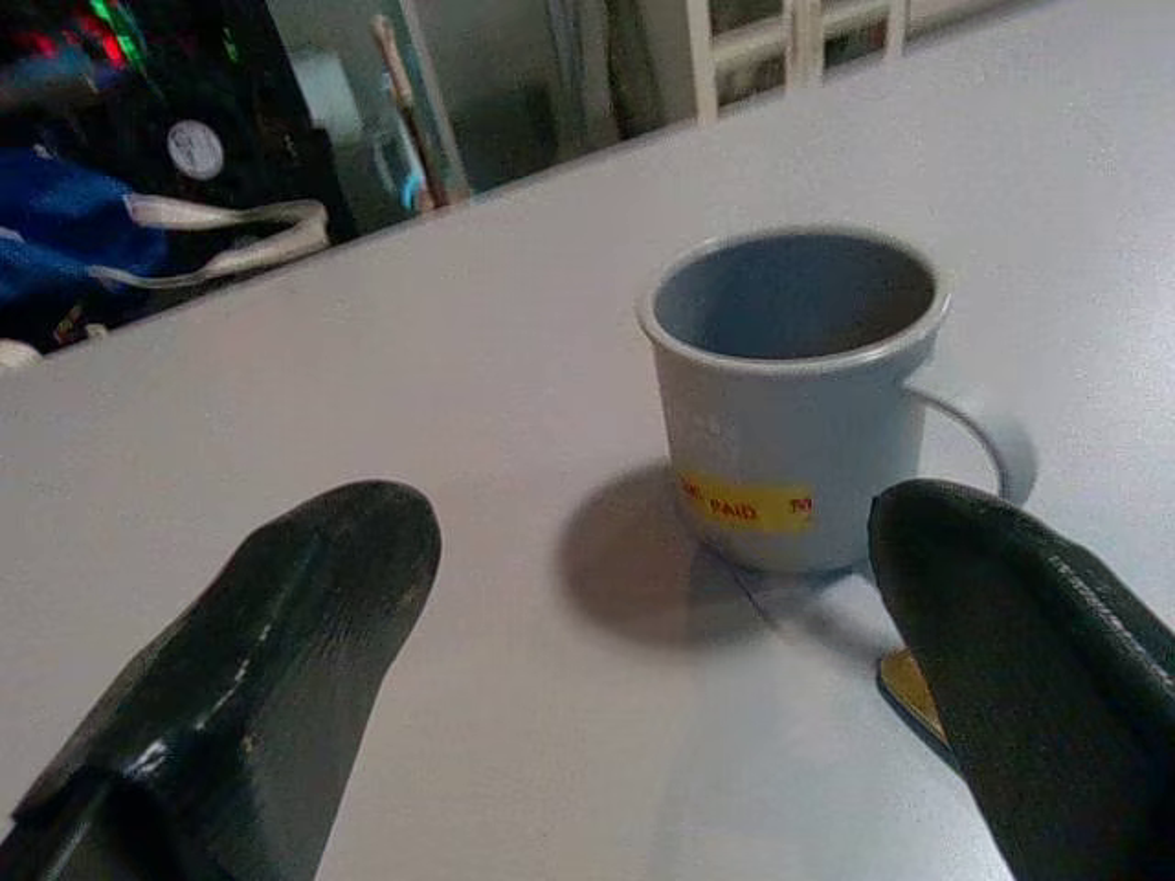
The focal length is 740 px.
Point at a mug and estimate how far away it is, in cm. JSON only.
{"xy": [801, 391], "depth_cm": 17.5}
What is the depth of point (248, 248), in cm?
57.9
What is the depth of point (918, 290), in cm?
19.9
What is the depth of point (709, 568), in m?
0.223
